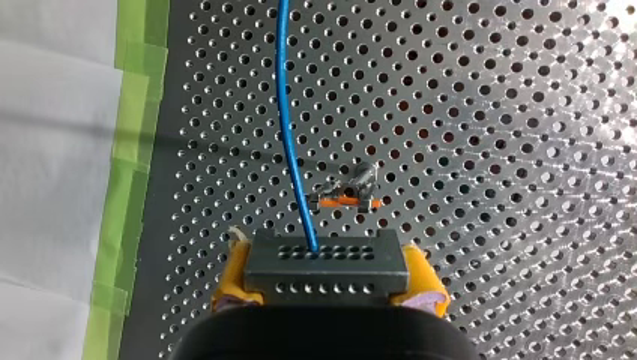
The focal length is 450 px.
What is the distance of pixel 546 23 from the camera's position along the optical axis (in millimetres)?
343

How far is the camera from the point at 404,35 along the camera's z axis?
0.363 metres

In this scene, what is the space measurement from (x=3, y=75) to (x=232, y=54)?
0.238m

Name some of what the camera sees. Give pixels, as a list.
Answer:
- blue cable (286, 111)
- dark grey connector (328, 258)

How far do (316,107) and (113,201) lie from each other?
0.215 metres

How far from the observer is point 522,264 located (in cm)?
37.0

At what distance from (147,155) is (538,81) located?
0.338 m

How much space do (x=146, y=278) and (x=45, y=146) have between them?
0.163m

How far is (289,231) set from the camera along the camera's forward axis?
0.406 meters

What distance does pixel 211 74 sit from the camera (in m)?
0.397

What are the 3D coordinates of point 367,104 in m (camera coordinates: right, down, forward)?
(0.039, -0.074, 0.375)

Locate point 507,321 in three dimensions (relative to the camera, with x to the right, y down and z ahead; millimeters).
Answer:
(155, 108, 378)

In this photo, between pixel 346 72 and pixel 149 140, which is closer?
pixel 346 72

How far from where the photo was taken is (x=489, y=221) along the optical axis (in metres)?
0.371

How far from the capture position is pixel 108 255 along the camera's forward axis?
442 mm

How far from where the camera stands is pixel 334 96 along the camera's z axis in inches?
15.12

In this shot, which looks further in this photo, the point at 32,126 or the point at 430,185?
the point at 32,126

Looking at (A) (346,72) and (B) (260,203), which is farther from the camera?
(B) (260,203)
